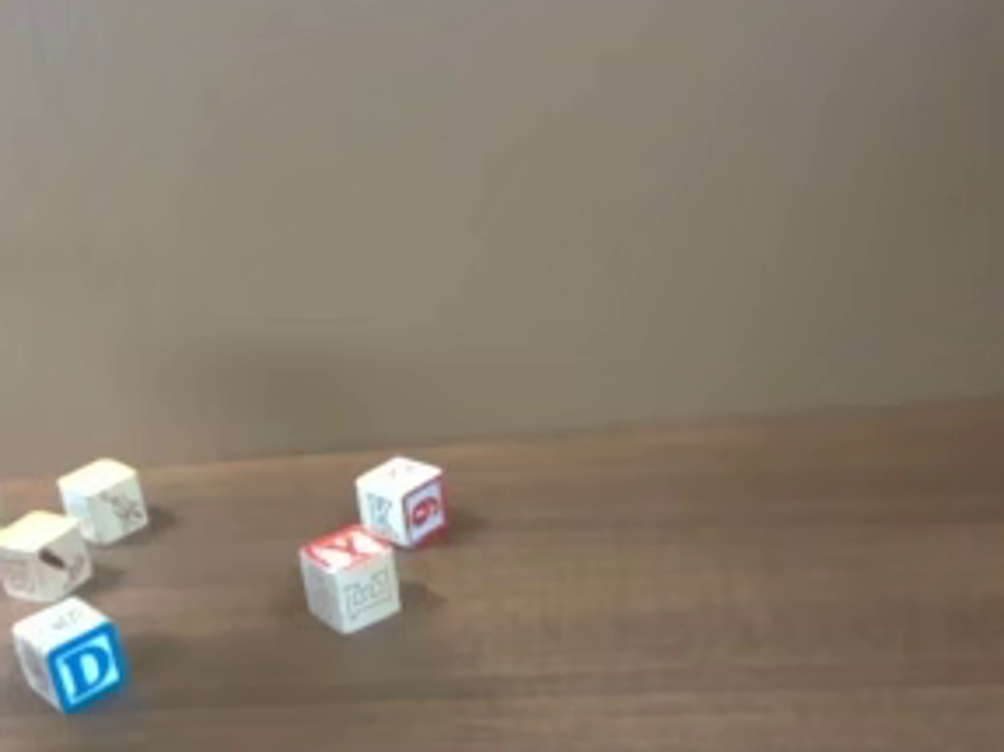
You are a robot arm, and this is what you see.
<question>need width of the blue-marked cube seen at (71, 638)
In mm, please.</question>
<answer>43 mm</answer>
